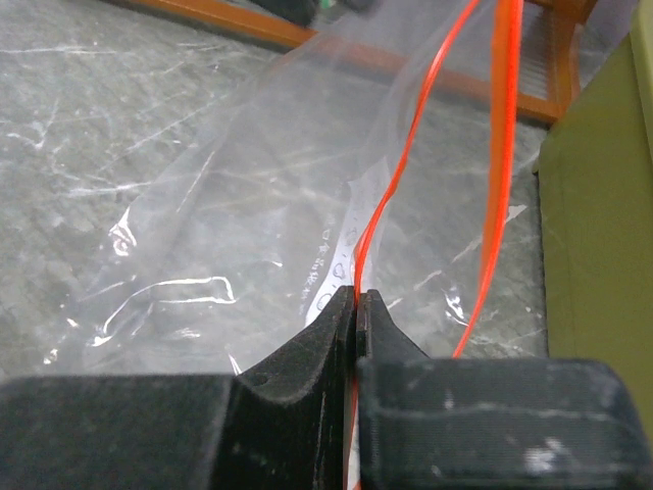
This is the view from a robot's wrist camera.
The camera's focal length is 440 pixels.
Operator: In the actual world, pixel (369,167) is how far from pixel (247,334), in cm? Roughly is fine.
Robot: 17 cm
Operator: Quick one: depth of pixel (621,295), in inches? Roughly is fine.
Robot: 9 in
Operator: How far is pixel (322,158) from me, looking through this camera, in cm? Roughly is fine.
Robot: 38 cm
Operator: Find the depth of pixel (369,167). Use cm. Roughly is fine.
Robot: 38 cm
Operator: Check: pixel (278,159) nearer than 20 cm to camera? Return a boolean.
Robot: False
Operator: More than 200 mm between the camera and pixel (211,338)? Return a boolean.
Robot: True
